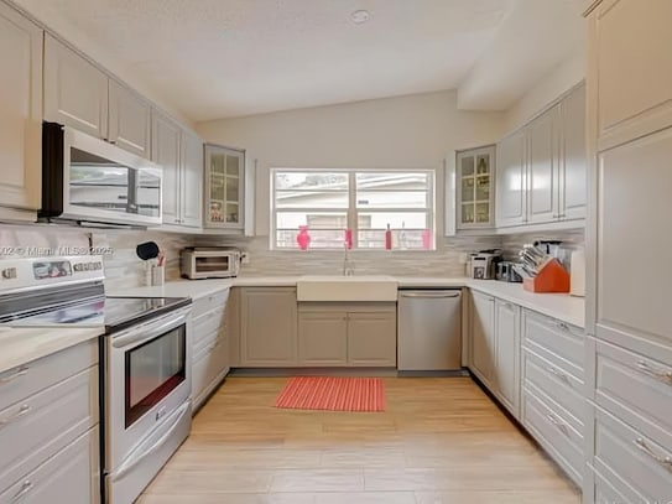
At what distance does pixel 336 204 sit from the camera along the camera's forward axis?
4.43 meters

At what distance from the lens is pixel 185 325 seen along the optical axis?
8.57ft

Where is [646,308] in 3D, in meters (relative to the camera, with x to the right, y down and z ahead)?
(0.99, 0.18, 1.29)

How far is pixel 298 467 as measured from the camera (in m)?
2.25

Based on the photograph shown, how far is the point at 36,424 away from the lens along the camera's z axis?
54.4 inches

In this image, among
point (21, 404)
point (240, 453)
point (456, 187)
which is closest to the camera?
point (21, 404)

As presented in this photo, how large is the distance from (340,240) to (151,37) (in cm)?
247

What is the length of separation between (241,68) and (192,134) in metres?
0.72

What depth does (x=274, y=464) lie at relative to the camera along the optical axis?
2278 millimetres

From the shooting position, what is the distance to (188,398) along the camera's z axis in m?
2.64

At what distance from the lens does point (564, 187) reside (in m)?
2.55

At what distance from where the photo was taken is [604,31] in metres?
1.50

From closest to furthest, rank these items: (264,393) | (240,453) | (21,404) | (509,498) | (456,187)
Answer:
(21,404) → (509,498) → (240,453) → (264,393) → (456,187)

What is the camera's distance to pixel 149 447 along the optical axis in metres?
2.06

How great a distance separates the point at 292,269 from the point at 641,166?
11.1ft

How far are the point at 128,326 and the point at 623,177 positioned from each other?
2.05m

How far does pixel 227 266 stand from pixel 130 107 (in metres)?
1.83

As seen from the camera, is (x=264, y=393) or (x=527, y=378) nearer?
(x=527, y=378)

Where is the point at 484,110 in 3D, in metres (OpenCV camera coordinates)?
(1.53, -1.45, 4.23)

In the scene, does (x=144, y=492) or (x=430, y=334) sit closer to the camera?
(x=144, y=492)

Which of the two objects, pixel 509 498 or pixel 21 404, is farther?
pixel 509 498

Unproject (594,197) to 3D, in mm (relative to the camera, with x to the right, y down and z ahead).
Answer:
(1011, -213, 1585)

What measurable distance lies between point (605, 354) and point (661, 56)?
1.01m
